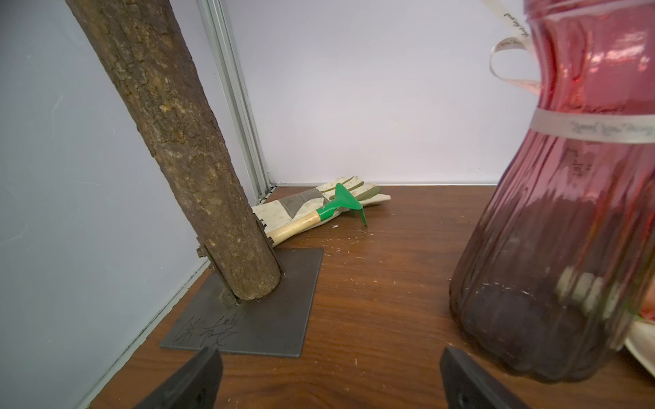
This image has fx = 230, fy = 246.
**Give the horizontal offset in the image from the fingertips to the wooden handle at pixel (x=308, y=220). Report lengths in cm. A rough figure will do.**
3 to the left

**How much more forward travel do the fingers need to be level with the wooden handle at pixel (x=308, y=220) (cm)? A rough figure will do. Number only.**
25

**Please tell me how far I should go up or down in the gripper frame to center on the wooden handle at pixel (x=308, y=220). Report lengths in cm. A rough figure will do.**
7 down

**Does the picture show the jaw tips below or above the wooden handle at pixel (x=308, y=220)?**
below

